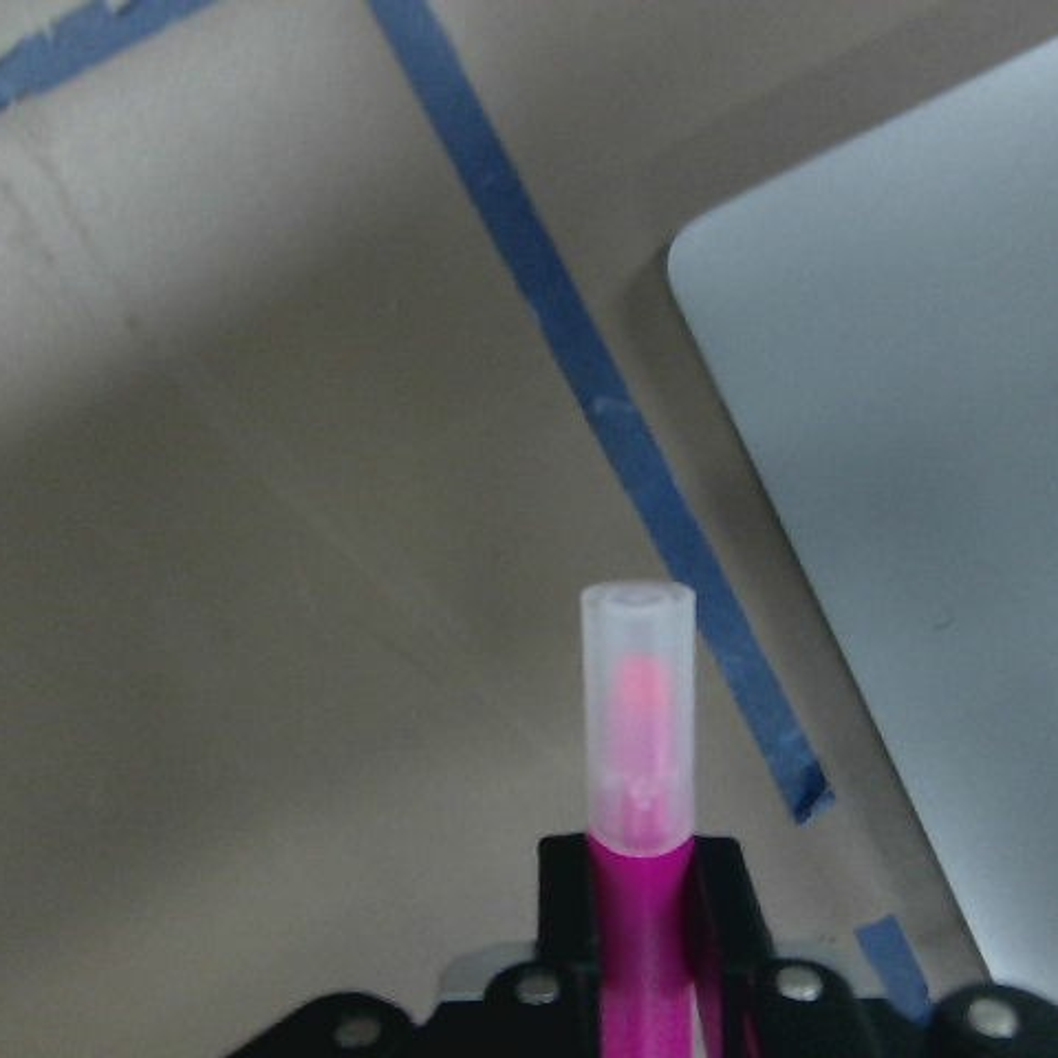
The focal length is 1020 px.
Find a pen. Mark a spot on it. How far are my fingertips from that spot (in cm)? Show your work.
Where the fingertips would meet: pixel (638, 899), depth ~ 16.0 cm
Pen: pixel (638, 622), depth ~ 14.1 cm
Forward = object depth - fingertip depth = 14.1 - 16.0 = -1.9 cm
Right of the fingertips ~ -0.2 cm
Down from the fingertips ~ -4.5 cm
Distance = sqrt(forward**2 + right**2 + down**2) = sqrt((-1.9)**2 + (-0.2)**2 + (-4.5)**2) = 4.9 cm
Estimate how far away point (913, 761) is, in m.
0.21
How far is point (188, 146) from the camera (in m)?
0.19
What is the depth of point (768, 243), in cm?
19.1
